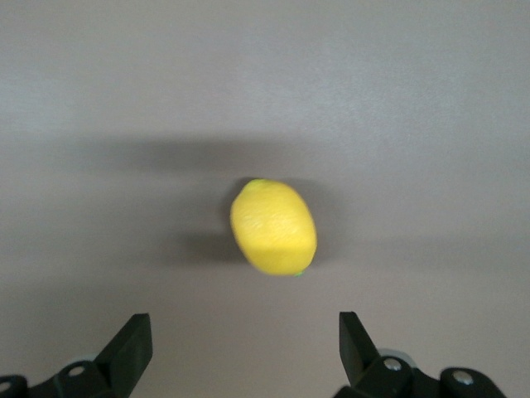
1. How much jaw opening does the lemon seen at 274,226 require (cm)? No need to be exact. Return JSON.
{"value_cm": 7}
